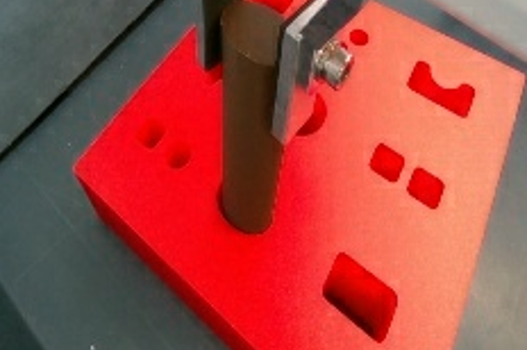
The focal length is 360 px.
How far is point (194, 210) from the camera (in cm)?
21.8
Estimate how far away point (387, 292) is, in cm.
19.3
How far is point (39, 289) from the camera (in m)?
0.252
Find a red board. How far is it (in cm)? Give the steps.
Pixel: (396, 187)
Endpoints: (88, 149), (476, 256)
Apparent size = √((476 - 88)² + (256 - 149)²) = 402 px
Physical size ≈ 24.2 cm
Depth = focal length × physical size / apparent size = 360 × 24.2 / 402 = 21.7 cm
